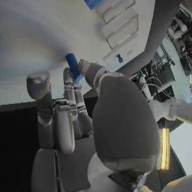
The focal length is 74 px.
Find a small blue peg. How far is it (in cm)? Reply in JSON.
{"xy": [72, 66], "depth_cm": 11.1}
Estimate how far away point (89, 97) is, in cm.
63.2
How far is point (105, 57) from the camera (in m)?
0.19
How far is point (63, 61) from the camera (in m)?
0.13
